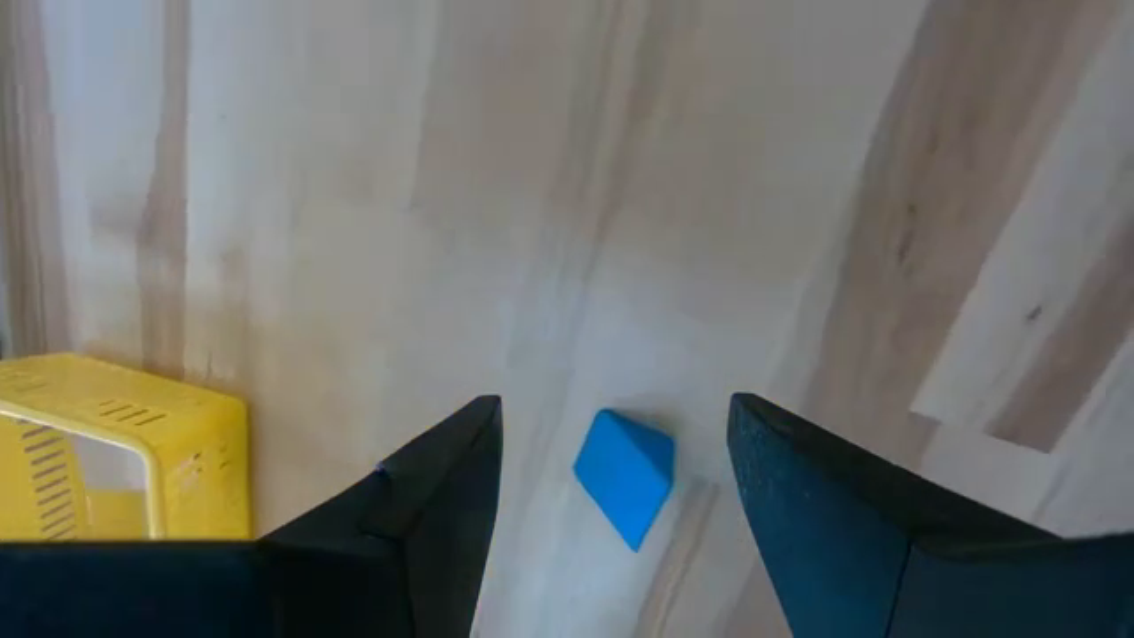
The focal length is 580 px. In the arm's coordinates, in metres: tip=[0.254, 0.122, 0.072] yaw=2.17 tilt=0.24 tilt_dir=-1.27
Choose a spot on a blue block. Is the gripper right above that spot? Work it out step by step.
Blue block: pixel (624, 477)
Spot straight below the gripper: (661, 311)
Gap right in the image ≈ -0.009 m
Gap up in the image ≈ -0.054 m
Image right, in the arm's axes = (cos(yaw), sin(yaw)) = (cos(2.17), sin(2.17)) = (-0.564, 0.826)
Image up, in the arm's axes = (-sin(yaw), cos(yaw)) = (-0.826, -0.564)
Move = gap right · image right + gap up · image up = -0.009 · (-0.564, 0.826) + (-0.054) · (-0.826, -0.564) = (0.050, 0.023) m
Target = tip + move = (0.254, 0.122) + (0.050, 0.023) = (0.304, 0.145) m
Distance to move = √(0.050² + 0.023²) = 0.055 m
Lined up (within 0.02 m)? 0.055 ≥ 0.02, so no
